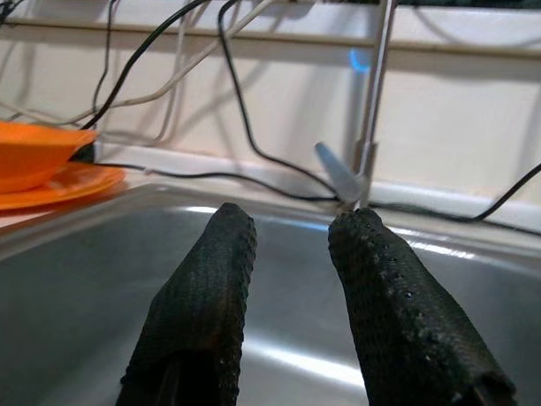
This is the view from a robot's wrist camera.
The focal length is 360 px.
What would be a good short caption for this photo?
Robot gripper over a metal sink
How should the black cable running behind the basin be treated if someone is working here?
Keep it dry and avoid snagging it
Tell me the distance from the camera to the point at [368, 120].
roughly 390 mm
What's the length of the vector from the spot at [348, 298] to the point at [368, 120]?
roughly 335 mm
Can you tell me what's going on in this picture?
Two black textured gripper fingers reach over a stainless steel basin, with loose cables running along the wall behind it and orange dishware off to the left.
